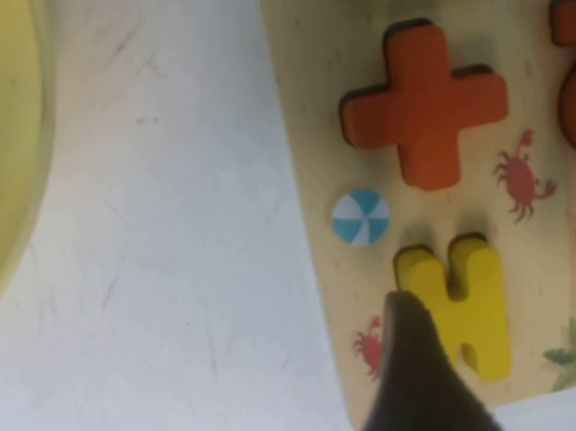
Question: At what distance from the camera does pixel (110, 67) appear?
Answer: 12.7cm

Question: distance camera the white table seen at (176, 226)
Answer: 13.5cm

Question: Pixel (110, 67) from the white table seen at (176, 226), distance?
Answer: 3.7cm

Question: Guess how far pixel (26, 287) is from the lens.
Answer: 13.3cm

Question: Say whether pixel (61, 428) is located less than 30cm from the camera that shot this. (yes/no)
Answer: yes

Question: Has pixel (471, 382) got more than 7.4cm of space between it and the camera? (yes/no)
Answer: yes

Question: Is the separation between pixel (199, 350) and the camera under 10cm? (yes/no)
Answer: no

